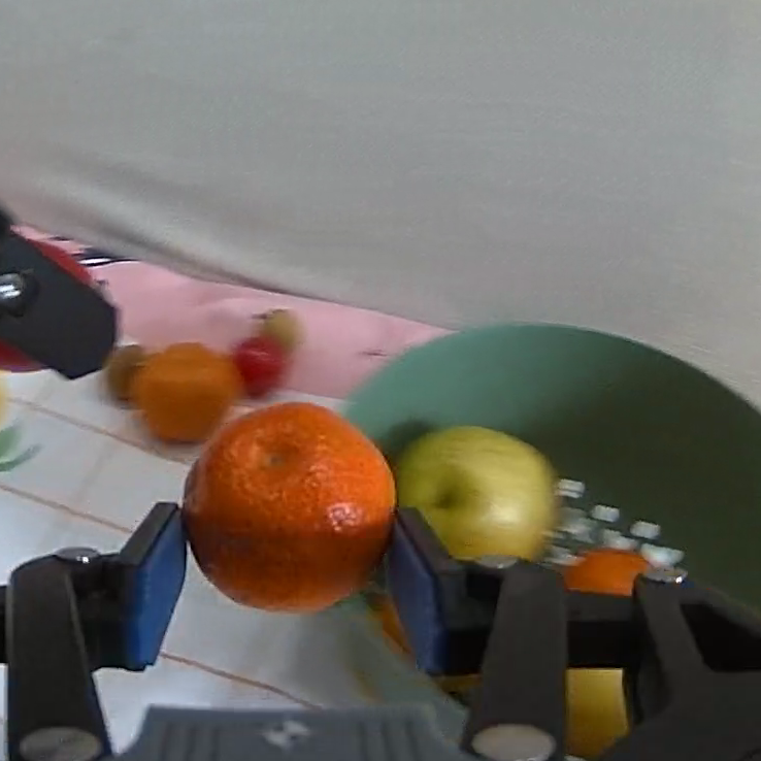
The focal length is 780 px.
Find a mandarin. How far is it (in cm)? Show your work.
Position in the image: (289, 520)
Opposite edges: (182, 507), (395, 507)
Size in the image = 395 − 182 = 213 px
Actual size ≈ 3.8 cm
Distance from the camera = focal length × actual size ÷ size in the image = 780 × 3.8 ÷ 213 = 13.9 cm
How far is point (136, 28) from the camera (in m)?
0.495
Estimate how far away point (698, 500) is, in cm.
29.2
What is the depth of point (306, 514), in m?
0.127
